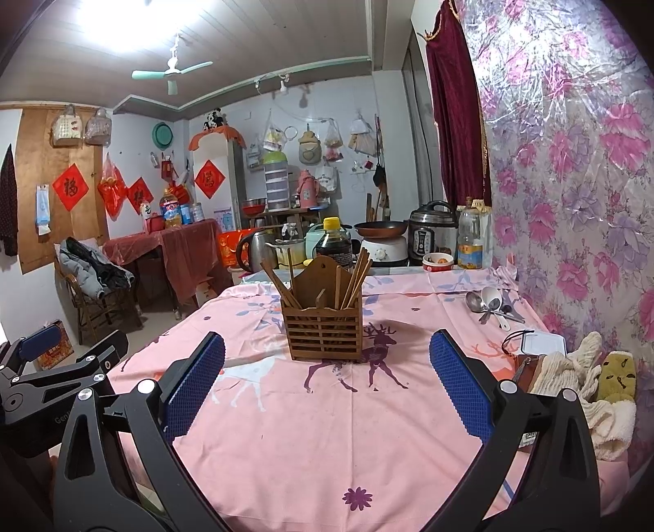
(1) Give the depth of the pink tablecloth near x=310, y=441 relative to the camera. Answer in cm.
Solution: From the viewpoint of this photo, the pink tablecloth near x=310, y=441 is 28 centimetres away.
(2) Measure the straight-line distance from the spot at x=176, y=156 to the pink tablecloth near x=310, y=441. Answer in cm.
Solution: The distance of the spot at x=176, y=156 from the pink tablecloth near x=310, y=441 is about 356 centimetres.
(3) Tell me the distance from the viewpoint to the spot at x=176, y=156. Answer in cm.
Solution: The spot at x=176, y=156 is at a depth of 271 centimetres.
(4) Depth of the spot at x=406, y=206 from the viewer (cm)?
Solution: Measured from the camera, the spot at x=406, y=206 is 239 centimetres away.
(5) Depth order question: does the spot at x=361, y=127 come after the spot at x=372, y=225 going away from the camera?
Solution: yep
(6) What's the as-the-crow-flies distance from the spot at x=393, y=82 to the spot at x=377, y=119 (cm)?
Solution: The real-world distance between the spot at x=393, y=82 and the spot at x=377, y=119 is approximately 47 centimetres.
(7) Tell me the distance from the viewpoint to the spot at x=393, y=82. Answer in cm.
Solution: The spot at x=393, y=82 sits 205 centimetres from the camera.
